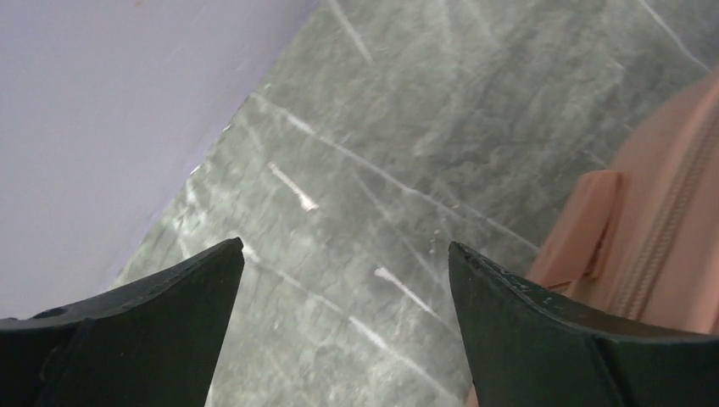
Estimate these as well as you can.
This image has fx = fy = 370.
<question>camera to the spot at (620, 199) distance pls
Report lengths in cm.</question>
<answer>15 centimeters</answer>
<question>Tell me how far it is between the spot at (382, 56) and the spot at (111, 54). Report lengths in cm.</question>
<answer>16 centimeters</answer>
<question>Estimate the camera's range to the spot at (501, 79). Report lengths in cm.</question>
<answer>23 centimeters</answer>
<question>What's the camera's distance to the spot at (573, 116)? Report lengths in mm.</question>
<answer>224 millimeters</answer>
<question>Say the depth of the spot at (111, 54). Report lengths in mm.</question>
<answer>187 millimeters</answer>
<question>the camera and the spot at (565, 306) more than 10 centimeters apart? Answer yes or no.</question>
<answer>No</answer>
